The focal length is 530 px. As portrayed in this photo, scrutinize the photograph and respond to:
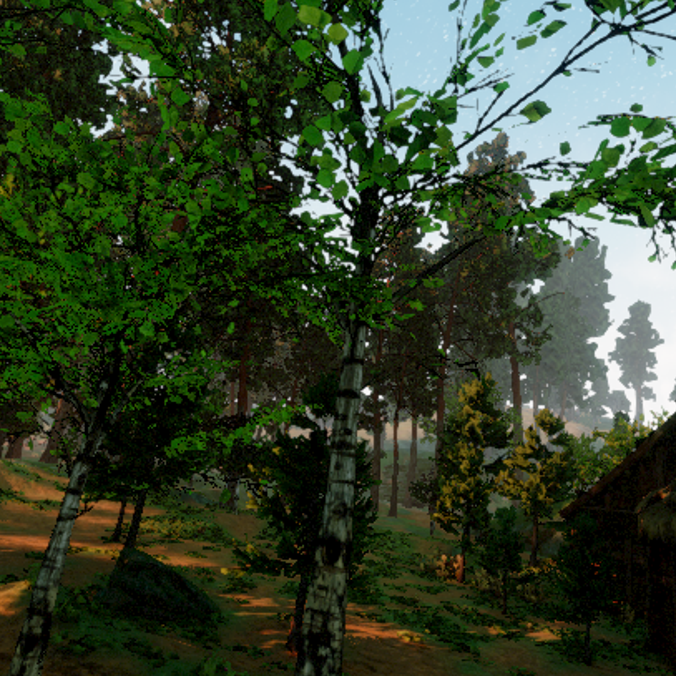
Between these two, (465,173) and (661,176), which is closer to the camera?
(661,176)

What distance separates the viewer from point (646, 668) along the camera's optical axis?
44.9 ft

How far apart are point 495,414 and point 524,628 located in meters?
20.1

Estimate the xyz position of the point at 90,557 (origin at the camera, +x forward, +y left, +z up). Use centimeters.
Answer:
(1841, 851, -755)

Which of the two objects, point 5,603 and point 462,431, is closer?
point 5,603

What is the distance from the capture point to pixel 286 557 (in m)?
11.1

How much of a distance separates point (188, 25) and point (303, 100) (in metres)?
10.2

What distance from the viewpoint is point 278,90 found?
1603 inches

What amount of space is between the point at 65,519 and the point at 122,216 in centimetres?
373

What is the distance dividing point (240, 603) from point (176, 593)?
8.42 feet

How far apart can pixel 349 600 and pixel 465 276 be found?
4953cm

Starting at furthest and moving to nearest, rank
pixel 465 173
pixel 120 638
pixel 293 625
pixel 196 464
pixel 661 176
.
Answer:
1. pixel 465 173
2. pixel 196 464
3. pixel 293 625
4. pixel 120 638
5. pixel 661 176

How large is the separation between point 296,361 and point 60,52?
35.2 m

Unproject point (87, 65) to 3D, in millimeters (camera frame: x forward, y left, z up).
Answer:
(42654, 19878, 21611)

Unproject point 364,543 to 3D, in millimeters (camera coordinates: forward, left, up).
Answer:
(15132, -767, -5882)

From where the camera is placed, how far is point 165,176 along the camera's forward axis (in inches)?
287

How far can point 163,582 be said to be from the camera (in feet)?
44.2

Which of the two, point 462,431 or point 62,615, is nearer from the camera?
point 62,615

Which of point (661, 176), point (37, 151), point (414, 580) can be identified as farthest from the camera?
point (414, 580)

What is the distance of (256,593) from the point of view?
1690 cm

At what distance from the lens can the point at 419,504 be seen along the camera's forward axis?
74.8 metres

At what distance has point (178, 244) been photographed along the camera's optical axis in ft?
14.4

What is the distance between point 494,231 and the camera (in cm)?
774
